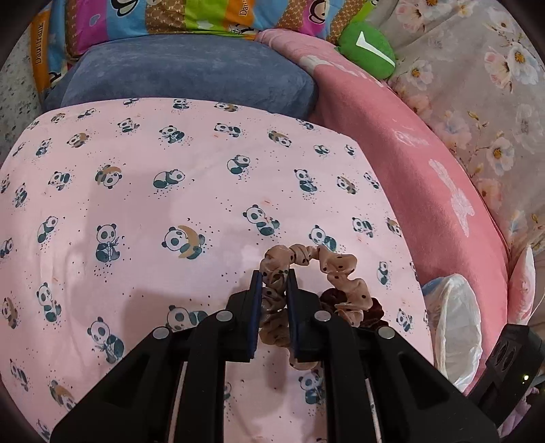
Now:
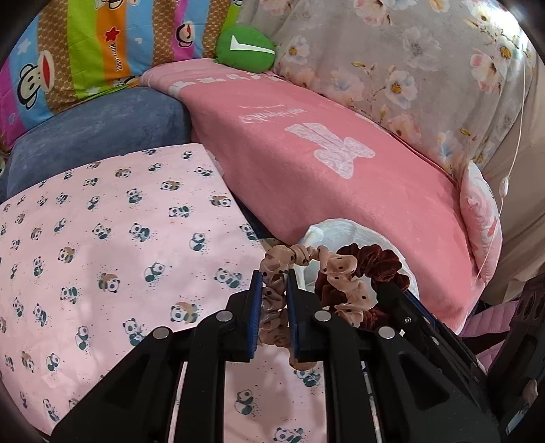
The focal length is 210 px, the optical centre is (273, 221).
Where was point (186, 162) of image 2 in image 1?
[352, 160]
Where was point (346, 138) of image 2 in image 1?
[459, 189]
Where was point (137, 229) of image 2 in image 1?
[318, 236]
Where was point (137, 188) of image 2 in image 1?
[307, 171]
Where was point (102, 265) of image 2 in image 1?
hidden
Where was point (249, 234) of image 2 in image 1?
[415, 274]
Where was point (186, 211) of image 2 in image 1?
[368, 229]
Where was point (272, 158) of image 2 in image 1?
[417, 190]
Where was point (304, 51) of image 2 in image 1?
[427, 78]
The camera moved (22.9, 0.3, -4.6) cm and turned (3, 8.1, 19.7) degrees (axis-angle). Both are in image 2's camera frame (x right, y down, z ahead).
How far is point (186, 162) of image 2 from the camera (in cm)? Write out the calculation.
Match in image 1: (352, 160)
Lens distortion: too large to triangulate
Depth: about 39.9 cm
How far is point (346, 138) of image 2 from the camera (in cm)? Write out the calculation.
Match in image 1: (459, 189)
Lens distortion: too large to triangulate
Depth: about 60.7 cm
